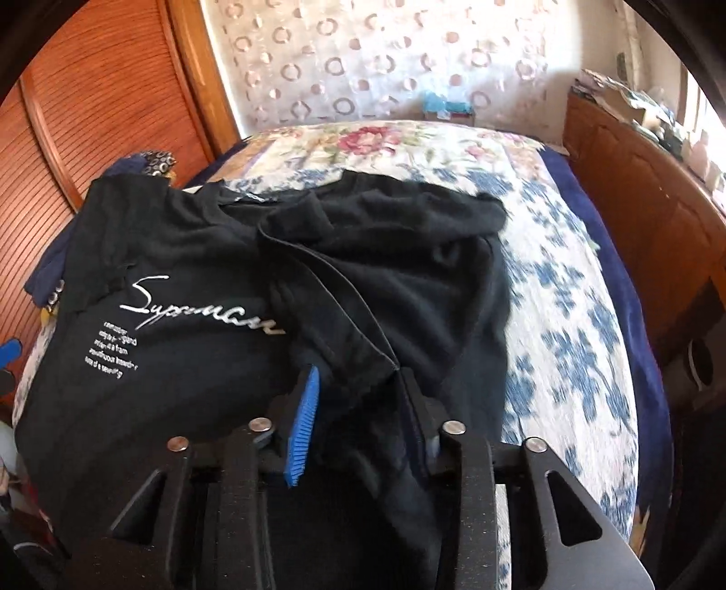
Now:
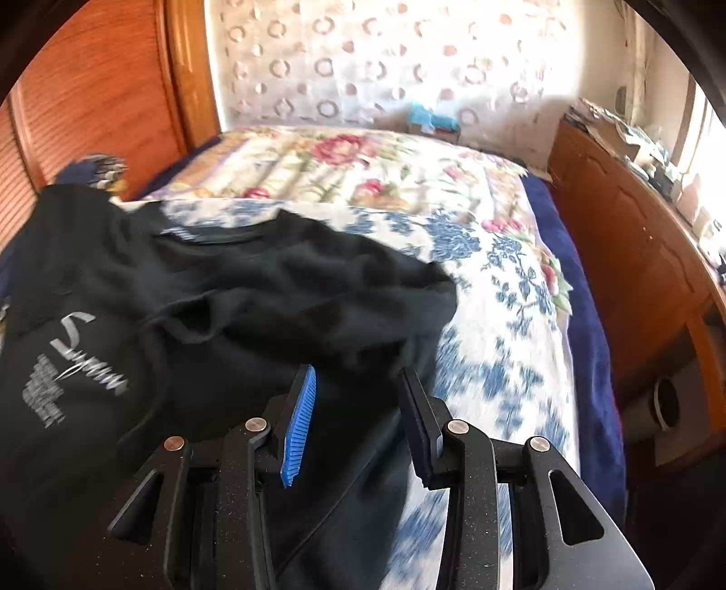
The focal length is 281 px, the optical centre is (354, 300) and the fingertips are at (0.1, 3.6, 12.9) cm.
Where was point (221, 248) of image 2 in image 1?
[300, 199]
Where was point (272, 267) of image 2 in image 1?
[352, 208]
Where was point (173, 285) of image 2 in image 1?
[256, 233]
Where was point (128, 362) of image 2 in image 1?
[217, 299]
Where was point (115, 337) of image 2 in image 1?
[198, 284]
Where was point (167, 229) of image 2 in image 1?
[236, 197]
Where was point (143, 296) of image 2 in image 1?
[223, 247]
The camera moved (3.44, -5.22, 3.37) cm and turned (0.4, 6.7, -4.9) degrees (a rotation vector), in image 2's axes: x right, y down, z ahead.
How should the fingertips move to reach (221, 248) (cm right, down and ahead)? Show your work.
In image 1: (300, 199)
Lens distortion: small
Without the rotation = (300, 199) rotated by (-0.4, -6.7, 4.9) degrees = (274, 193)
Parallax in y = 193 − 248 = -55 px
Pixels from centre = 193 − 300 = -107 px
Depth = (focal length × move down − pixels from centre × move ahead) ÷ parallax = (281 × (-5.22) − (-107) × 3.37) ÷ (-55) = (-1466.82 − (-360.59)) ÷ (-55) = -1106.23 ÷ (-55) = 20.1 cm
Right of the camera ≈ -10.5 cm
Down from the camera ≈ -4.2 cm
Offset = (right, down, depth) − fingertips = (-10.5, -4.2, 20.1) − (0.1, 3.6, 12.9) = (-10.6, -7.8, 7.2) cm
Would closing now pinch that exact spot? no
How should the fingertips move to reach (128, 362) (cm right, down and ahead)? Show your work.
In image 1: (217, 299)
Lens distortion: too large to triangulate
Estimated depth ≈ 13.4 cm
Right of the camera ≈ -14.6 cm
Down from the camera ≈ 4.0 cm
Offset = (right, down, depth) − fingertips = (-14.6, 4.0, 13.4) − (0.1, 3.6, 12.9) = (-14.7, 0.4, 0.5) cm
Would closing now pinch that exact spot? no
